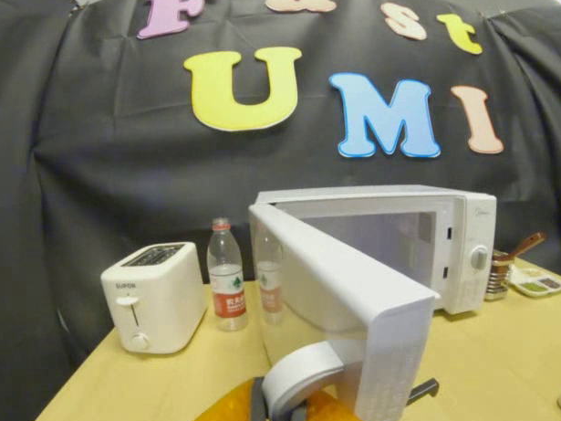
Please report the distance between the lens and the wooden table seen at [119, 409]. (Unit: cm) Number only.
27.8

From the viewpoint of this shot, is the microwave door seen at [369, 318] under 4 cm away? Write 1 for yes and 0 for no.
0

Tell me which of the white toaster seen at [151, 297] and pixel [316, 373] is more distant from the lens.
white toaster seen at [151, 297]

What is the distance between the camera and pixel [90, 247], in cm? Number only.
74.4

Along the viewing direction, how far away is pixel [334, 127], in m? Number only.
0.840

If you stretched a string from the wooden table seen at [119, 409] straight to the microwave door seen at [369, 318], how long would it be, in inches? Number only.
16.7

